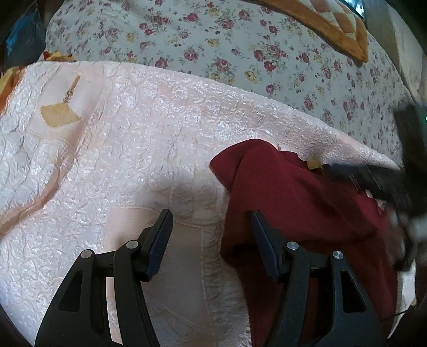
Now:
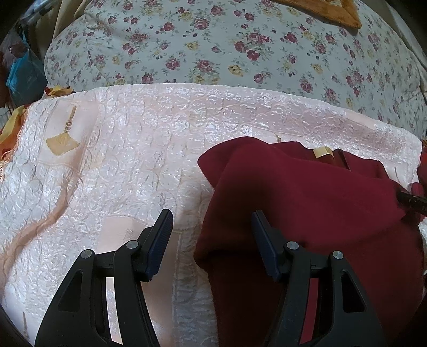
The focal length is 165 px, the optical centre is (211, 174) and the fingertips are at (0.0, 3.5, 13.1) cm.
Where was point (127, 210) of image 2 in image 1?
[142, 200]
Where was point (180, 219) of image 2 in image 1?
[199, 214]
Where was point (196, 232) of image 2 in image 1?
[218, 228]
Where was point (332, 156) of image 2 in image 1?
[322, 170]
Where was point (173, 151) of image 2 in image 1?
[184, 143]
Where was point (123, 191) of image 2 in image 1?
[130, 178]
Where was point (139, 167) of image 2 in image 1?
[152, 154]
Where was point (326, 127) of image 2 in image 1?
[320, 143]
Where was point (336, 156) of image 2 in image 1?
[325, 170]
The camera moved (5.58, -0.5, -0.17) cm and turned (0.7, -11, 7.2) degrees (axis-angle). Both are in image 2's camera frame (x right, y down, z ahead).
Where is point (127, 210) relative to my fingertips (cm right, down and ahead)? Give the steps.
In image 1: (142, 200)
Lens distortion: too large to triangulate
Depth by eye ~ 15.9 cm
Right of the camera ~ -9.1 cm
Down from the camera ~ 3.9 cm
From the fingertips = (right, down, depth) - fingertips = (-9.1, 3.9, 15.9) - (0.0, 3.5, 13.1) = (-9.1, 0.4, 2.8) cm
Between the fingers? no
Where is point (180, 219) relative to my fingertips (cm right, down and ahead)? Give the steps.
In image 1: (199, 214)
Lens distortion: small
With the camera's turn undone = (199, 214) rotated by (-0.7, 11, -7.2) degrees = (236, 216)
Shift in x = 236 - 180 = 56 px
Pixels from centre = 236 - 211 = 25 px
Depth = (focal length * move right - pixels from centre * move ahead) / shift = (165 * 5.58 - 25 * (-0.17)) / 56 = (920.7 - (-4.25)) / 56 = 924.95 / 56 = 16.5 cm
Right of the camera ~ -3.3 cm
Down from the camera ~ 4.6 cm
From the fingertips = (right, down, depth) - fingertips = (-3.3, 4.6, 16.5) - (0.0, 3.5, 13.1) = (-3.3, 1.1, 3.4) cm
Between the fingers? no
